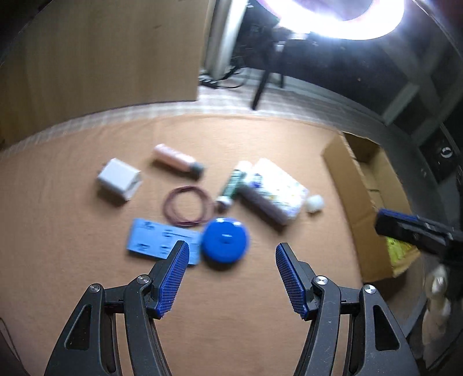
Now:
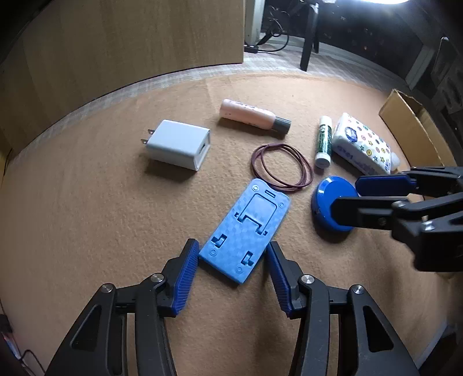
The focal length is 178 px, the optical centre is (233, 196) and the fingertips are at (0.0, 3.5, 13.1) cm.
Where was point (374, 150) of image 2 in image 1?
[278, 196]
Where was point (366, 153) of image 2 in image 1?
[268, 198]
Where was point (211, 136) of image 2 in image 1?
[143, 175]
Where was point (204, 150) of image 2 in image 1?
[135, 186]
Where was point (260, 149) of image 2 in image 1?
[173, 189]
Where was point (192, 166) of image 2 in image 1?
[123, 197]
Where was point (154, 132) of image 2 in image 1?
[105, 168]
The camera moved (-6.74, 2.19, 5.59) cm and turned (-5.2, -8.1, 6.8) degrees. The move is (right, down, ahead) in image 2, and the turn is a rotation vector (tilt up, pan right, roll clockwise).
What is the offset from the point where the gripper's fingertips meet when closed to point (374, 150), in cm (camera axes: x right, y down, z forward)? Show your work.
Same point in image 1: (278, 196)
Lens distortion: too large to triangulate
Depth ≈ 13.9 cm
Right of the camera ≈ 14.9 cm
Down from the camera ≈ -4.8 cm
From the fingertips = (right, down, depth) - fingertips = (14.9, -4.8, 13.9) - (0.0, 3.5, 13.1) = (14.9, -8.3, 0.8) cm
If I closed now, would that point be between the fingertips? no
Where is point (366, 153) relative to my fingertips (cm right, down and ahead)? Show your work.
Same point in image 1: (268, 198)
Lens distortion: too large to triangulate
Depth ≈ 14.0 cm
Right of the camera ≈ 13.6 cm
Down from the camera ≈ -4.4 cm
From the fingertips = (right, down, depth) - fingertips = (13.6, -4.4, 14.0) - (0.0, 3.5, 13.1) = (13.6, -7.9, 0.9) cm
If I closed now, would that point be between the fingertips? no
